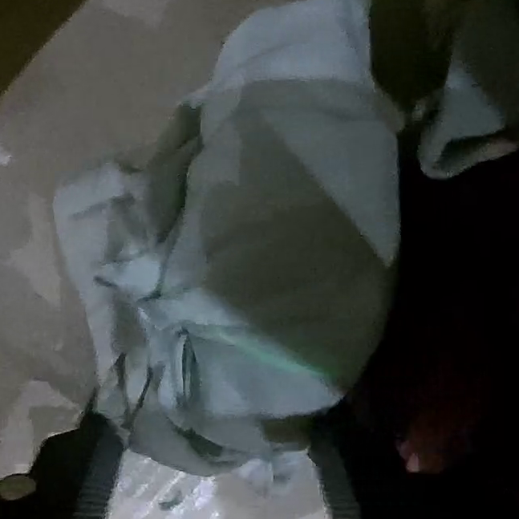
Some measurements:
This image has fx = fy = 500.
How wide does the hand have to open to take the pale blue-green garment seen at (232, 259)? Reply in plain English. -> 7.8 cm
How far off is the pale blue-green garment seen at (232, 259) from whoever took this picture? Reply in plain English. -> I'd say 10.5 cm.
